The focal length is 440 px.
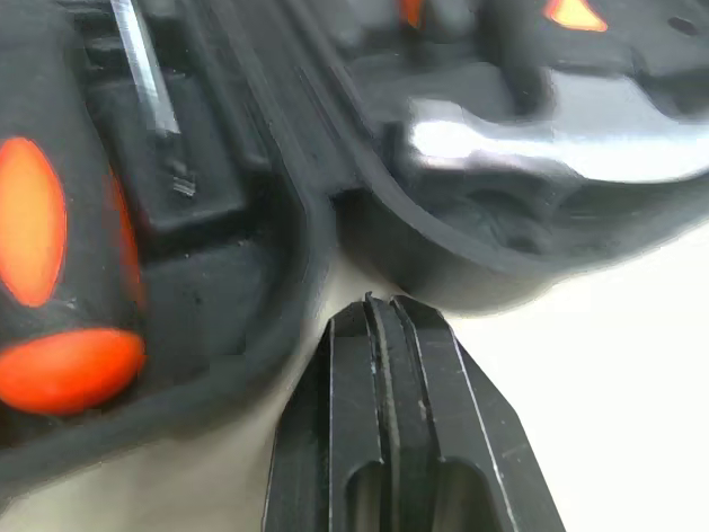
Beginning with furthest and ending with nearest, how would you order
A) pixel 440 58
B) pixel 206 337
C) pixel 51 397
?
pixel 440 58 > pixel 206 337 > pixel 51 397

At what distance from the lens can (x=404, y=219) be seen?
8.7cm

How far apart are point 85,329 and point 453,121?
0.08 metres

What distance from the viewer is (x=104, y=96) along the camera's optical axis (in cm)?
9.5

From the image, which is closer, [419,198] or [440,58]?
[419,198]

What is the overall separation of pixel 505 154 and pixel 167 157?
2.94 inches

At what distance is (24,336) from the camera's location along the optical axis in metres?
0.07

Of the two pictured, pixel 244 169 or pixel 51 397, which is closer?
pixel 51 397

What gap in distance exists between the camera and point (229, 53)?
107 mm

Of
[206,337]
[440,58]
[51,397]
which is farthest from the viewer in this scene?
[440,58]

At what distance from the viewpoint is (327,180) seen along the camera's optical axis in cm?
9.0

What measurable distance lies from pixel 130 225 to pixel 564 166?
0.09 meters

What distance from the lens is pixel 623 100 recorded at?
104 mm

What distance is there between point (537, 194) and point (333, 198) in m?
0.04

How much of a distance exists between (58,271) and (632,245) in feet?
0.36

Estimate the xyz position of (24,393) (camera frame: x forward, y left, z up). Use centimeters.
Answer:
(6.7, 5.0, -1.9)

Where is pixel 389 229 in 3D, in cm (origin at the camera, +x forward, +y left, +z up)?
(9.5, -0.7, 0.8)

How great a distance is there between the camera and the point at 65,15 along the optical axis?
0.10 metres

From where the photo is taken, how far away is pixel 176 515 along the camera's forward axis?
0.267 ft

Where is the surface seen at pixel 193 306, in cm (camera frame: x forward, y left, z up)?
(9.3, 3.4, -0.8)

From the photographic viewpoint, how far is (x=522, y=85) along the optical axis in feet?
0.36

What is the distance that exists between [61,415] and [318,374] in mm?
41

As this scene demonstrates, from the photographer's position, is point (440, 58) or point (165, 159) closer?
point (165, 159)
